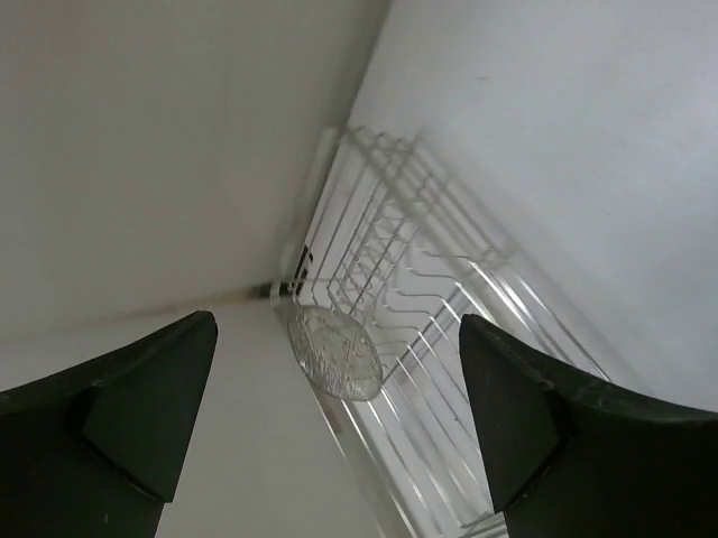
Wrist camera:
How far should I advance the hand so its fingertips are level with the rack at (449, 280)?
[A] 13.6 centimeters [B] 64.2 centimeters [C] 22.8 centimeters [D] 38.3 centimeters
C
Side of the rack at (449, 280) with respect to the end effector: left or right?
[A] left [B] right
B
